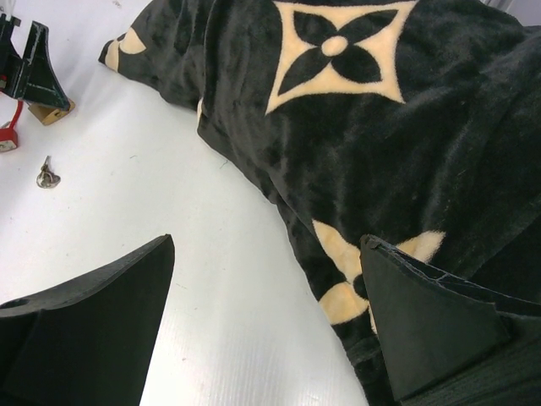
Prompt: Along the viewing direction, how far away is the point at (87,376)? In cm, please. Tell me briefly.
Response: In this image, the depth of the point at (87,376) is roughly 7.9 cm.

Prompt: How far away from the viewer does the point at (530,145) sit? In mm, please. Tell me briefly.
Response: In camera coordinates, the point at (530,145) has a depth of 236 mm.

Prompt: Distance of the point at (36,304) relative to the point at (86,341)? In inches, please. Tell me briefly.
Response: The 3D distance between the point at (86,341) and the point at (36,304) comes to 0.6 in.

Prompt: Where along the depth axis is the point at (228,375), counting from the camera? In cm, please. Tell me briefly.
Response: The point at (228,375) lies at roughly 34.9 cm from the camera.

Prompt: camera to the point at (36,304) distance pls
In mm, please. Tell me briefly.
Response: The point at (36,304) has a depth from the camera of 74 mm.

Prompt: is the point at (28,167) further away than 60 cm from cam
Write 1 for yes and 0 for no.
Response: 0

